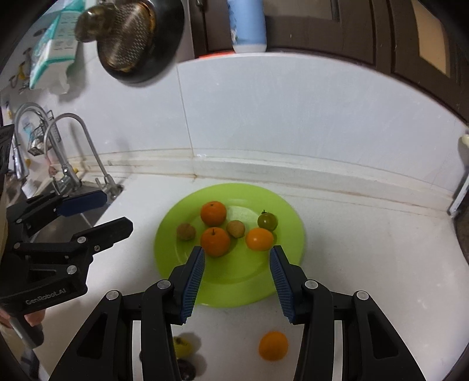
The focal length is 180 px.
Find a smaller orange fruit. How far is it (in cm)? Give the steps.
Location: (259, 239)
Edge pixels: (245, 238), (273, 240)
Apparent size = sqrt((273 - 245)^2 + (240 - 238)^2) = 28 px
Actual size: about 3.9 cm
Distance = focal length * actual size / apparent size = 180 * 3.9 / 28 = 25.1 cm
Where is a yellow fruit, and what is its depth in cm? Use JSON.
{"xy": [182, 345], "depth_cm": 14.0}
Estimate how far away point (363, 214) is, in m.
0.28
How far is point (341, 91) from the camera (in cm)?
21.3
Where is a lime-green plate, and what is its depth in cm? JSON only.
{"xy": [164, 234], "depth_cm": 26.1}
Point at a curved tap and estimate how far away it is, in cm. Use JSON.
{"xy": [93, 148], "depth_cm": 30.8}
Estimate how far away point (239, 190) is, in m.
0.32
